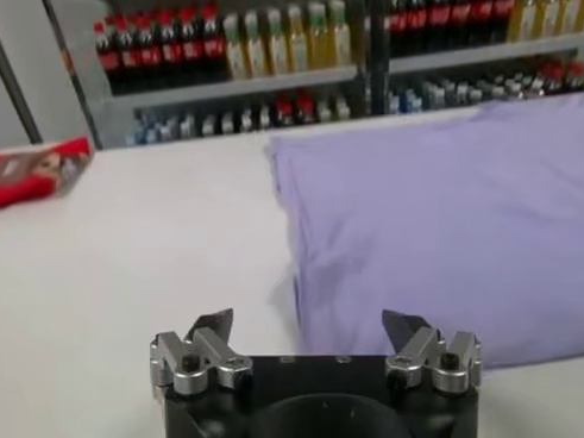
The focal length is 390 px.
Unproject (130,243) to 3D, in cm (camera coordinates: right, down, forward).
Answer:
(-17.3, 2.6, 41.5)

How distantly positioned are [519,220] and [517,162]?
13.0 cm

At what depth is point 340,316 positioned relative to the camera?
0.30 m

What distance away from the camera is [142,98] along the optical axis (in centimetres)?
133.0

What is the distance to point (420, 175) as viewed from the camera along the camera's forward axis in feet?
1.54

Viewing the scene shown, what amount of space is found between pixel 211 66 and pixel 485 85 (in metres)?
1.02

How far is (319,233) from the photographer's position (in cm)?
39.4

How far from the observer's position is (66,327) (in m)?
0.32

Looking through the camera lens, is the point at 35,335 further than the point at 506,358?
Yes

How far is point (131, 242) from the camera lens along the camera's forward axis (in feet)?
1.37

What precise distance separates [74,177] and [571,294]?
0.61 m

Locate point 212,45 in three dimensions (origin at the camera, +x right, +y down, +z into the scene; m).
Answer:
(-0.264, -0.572, 1.298)

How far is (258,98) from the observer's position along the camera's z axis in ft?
5.24

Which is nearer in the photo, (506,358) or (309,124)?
(506,358)

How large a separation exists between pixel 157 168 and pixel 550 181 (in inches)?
19.74

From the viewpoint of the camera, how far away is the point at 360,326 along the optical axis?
0.945ft

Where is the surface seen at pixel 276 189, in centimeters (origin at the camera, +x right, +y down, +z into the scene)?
(-1.9, -3.5, 48.1)

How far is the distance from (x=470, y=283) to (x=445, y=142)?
0.28 metres

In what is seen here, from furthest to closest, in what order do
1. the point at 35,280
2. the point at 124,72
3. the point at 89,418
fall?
the point at 124,72, the point at 35,280, the point at 89,418

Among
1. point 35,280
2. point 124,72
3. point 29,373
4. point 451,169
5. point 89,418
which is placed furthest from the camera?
point 124,72

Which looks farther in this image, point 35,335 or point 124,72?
point 124,72

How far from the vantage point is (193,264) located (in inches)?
14.72

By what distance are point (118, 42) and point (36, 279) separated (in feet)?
3.76
